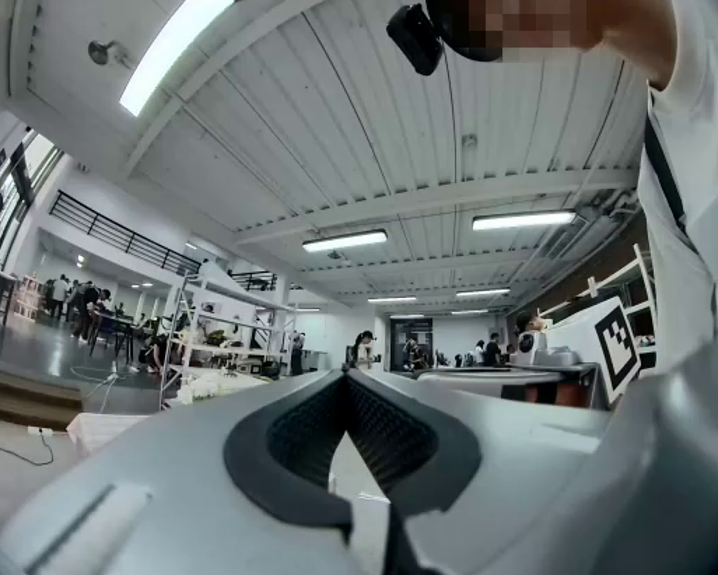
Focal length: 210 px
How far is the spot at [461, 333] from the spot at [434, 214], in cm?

442.1 cm.

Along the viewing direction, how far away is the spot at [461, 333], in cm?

580.0 cm.

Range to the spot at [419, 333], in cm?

581.9 cm.

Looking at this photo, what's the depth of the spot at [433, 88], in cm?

111.1 cm.

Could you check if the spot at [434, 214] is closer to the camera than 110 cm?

No.

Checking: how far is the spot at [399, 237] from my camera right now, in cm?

320.3 cm.

